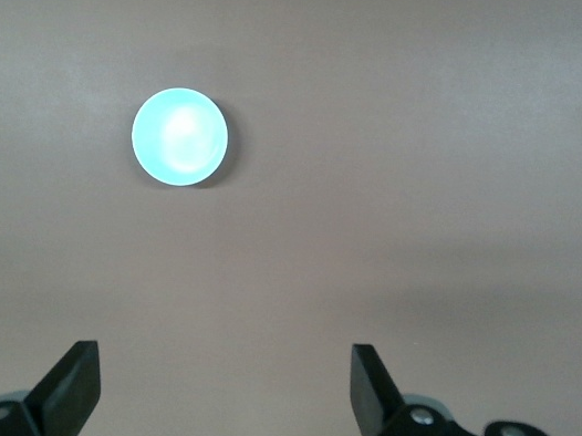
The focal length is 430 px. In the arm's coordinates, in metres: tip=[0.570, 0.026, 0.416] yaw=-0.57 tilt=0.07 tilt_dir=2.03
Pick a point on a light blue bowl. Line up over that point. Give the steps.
Light blue bowl: at (179, 130)
Spot straight below the gripper: (263, 216)
Gap right in the picture ≈ -0.109 m
Gap up in the picture ≈ 0.116 m
Picture right, in the arm's axes = (cos(yaw), sin(yaw)) = (cos(-0.57), sin(-0.57)) = (0.842, -0.540)
Picture up, in the arm's axes = (-sin(yaw), cos(yaw)) = (0.540, 0.842)
Move = gap right × picture right + gap up × picture up = -0.109 × (0.842, -0.540) + 0.116 × (0.540, 0.842) = (-0.029, 0.157) m
Target = tip + move = (0.570, 0.026) + (-0.029, 0.157) = (0.541, 0.183) m
Distance to move = √((-0.029)² + 0.157²) = 0.160 m
Lined up before moving (within 0.02 m)? 0.160 ≥ 0.02, so no
